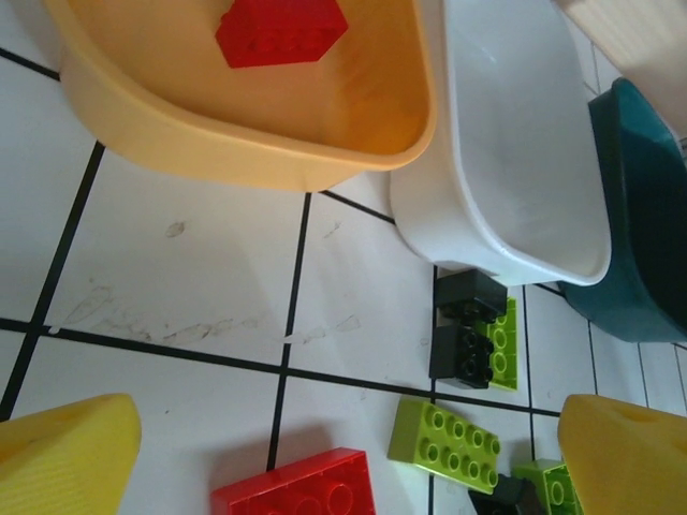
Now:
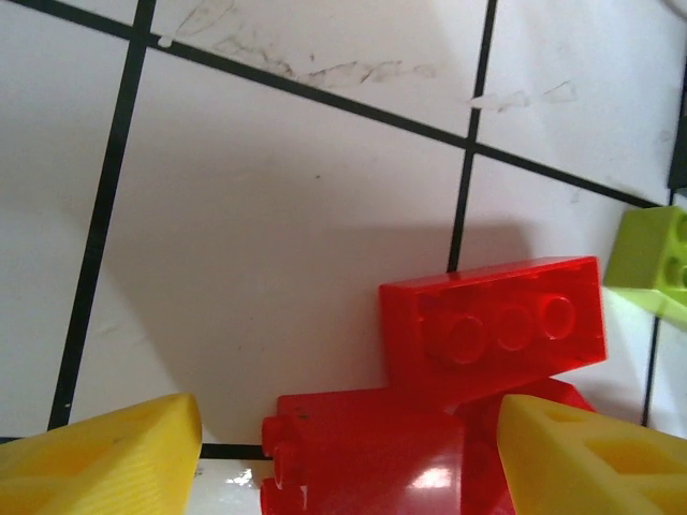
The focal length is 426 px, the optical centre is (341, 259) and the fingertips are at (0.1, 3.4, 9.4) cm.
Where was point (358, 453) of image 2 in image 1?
out of view
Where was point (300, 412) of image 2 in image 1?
out of view
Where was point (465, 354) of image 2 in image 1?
out of view
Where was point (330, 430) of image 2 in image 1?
out of view
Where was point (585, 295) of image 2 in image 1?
[359, 480]
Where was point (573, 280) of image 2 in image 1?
[350, 470]
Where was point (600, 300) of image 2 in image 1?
[370, 482]
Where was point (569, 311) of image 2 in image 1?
[348, 495]
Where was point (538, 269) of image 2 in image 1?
[324, 468]
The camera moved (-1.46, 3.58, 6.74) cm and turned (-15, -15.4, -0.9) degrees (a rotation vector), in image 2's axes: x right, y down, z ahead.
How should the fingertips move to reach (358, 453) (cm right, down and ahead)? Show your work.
In image 1: out of view, so can't triangulate
Estimated depth ~ 8.8 cm
Right of the camera = (x - centre x) * depth / focal length = (358 - 341) * 8.8 / 426 = 0.4 cm
Down from the camera = (y - centre y) * depth / focal length = (453 - 259) * 8.8 / 426 = 4.0 cm
From the fingertips = (right, down, depth) - fingertips = (0.4, 4.0, 8.8) - (0.1, 3.4, 9.4) = (0.3, 0.6, -0.6) cm
Between the fingers? yes
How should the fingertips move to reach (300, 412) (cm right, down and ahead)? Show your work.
In image 1: out of view, so can't triangulate
Estimated depth ~ 10.5 cm
Right of the camera = (x - centre x) * depth / focal length = (300 - 341) * 10.5 / 426 = -1.0 cm
Down from the camera = (y - centre y) * depth / focal length = (412 - 259) * 10.5 / 426 = 3.8 cm
From the fingertips = (right, down, depth) - fingertips = (-1.0, 3.8, 10.5) - (0.1, 3.4, 9.4) = (-1.1, 0.4, 1.1) cm
Between the fingers? maybe
